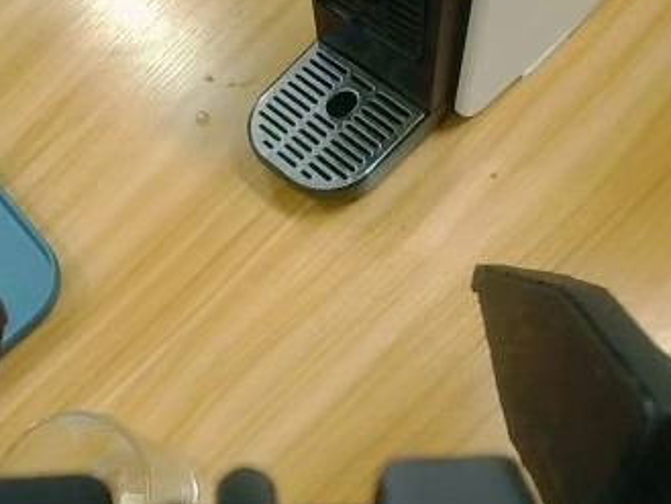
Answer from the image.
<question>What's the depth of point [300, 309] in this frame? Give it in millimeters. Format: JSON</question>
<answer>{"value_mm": 338}</answer>
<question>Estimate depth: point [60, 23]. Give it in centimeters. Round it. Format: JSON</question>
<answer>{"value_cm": 44}</answer>
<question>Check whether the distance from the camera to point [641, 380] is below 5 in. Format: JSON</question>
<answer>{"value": true}</answer>
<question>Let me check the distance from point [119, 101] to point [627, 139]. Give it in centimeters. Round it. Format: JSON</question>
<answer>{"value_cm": 31}</answer>
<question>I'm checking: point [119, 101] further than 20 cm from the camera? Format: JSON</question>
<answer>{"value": true}</answer>
